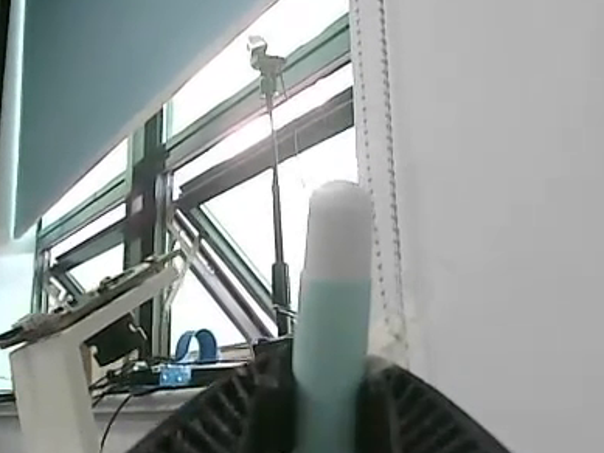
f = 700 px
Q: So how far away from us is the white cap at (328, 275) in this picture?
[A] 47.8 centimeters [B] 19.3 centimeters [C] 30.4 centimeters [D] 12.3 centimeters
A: D
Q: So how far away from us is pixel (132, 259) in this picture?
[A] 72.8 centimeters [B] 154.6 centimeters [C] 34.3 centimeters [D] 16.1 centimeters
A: B
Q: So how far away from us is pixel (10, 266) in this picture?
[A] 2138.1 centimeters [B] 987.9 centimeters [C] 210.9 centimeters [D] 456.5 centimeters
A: C
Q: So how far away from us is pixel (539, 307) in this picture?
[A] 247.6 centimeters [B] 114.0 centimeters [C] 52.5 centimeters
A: C
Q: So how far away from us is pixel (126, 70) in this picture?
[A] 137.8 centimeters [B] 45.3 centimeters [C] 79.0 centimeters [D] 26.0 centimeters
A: A
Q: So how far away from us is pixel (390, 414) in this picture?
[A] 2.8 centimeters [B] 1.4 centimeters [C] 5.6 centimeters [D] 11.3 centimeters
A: D
